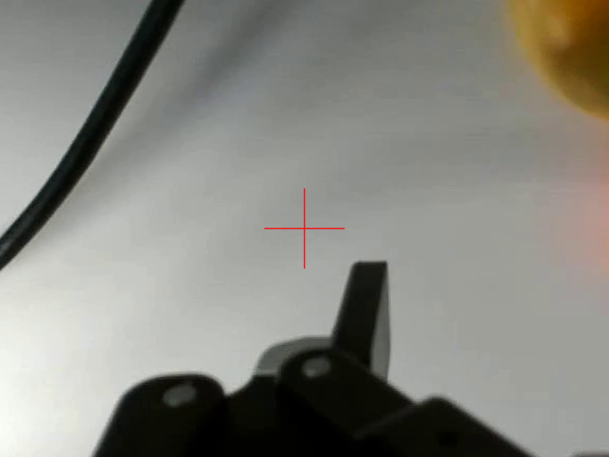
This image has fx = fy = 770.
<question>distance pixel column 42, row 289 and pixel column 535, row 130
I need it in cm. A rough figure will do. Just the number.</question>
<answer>15</answer>
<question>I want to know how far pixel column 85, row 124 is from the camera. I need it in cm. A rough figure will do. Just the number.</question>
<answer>21</answer>
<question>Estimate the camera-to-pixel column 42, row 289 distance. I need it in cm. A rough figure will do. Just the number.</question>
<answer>24</answer>
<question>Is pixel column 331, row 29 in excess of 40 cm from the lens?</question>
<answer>No.</answer>
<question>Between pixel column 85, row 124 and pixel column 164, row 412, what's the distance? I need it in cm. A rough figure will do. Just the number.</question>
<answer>12</answer>
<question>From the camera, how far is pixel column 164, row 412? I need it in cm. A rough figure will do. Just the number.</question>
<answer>11</answer>
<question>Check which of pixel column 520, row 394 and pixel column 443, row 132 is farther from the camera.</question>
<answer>pixel column 520, row 394</answer>
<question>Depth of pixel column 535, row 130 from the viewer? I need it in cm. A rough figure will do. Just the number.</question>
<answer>19</answer>
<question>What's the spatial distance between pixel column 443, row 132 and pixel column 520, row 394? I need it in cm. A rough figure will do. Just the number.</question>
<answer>8</answer>
